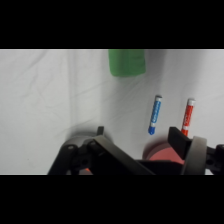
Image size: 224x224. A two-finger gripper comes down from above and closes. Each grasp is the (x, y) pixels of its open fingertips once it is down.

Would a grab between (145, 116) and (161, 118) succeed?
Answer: Yes

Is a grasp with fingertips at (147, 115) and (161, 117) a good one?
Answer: Yes

